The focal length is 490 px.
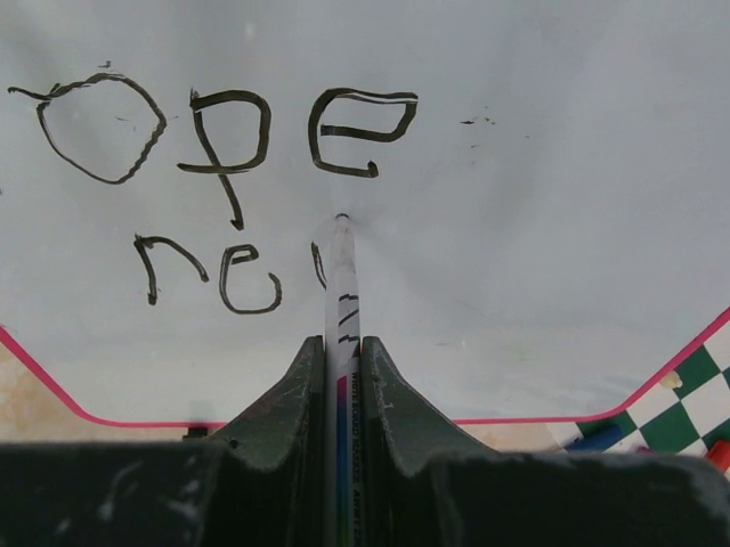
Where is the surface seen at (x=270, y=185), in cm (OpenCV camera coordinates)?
(-3.1, -2.9, 16.4)

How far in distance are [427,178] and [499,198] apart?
2.8 cm

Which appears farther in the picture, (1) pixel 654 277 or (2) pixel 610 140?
(1) pixel 654 277

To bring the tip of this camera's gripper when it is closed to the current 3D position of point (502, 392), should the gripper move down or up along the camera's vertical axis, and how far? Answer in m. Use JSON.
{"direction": "down", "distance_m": 0.050}

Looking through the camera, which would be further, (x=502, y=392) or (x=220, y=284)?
(x=502, y=392)

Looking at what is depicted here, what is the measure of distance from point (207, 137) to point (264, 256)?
2.23 inches

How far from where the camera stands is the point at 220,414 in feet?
1.007

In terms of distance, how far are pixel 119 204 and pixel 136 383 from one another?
0.464ft

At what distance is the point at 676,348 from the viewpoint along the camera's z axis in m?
0.260

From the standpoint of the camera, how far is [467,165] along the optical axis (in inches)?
6.30

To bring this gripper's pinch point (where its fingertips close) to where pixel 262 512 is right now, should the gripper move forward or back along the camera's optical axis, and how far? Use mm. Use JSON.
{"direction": "back", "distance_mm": 107}

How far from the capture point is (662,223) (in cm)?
18.5

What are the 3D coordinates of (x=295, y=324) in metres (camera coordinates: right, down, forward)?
(-0.032, 0.024, 0.230)

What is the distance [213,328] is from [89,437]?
0.176 m

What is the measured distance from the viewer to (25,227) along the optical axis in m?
0.174

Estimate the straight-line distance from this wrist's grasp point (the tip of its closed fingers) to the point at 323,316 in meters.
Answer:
0.078

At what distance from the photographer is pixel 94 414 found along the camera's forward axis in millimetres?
301

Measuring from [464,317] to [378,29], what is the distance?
14.0 centimetres

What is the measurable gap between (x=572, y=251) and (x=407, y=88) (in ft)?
0.329

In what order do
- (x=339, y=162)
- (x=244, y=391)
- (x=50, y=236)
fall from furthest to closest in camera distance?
(x=244, y=391)
(x=50, y=236)
(x=339, y=162)

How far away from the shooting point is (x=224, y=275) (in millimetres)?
199

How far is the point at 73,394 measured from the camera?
27.8 cm

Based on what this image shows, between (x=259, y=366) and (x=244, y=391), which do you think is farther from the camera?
(x=244, y=391)

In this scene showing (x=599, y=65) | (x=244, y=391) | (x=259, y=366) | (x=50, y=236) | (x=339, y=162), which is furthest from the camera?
(x=244, y=391)

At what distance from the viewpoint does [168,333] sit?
233 millimetres

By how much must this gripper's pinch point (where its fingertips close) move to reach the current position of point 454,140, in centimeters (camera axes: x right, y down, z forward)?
(3.3, -6.2, 0.3)

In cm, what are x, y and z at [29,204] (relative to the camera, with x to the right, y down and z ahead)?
(-11.4, -2.4, 16.5)
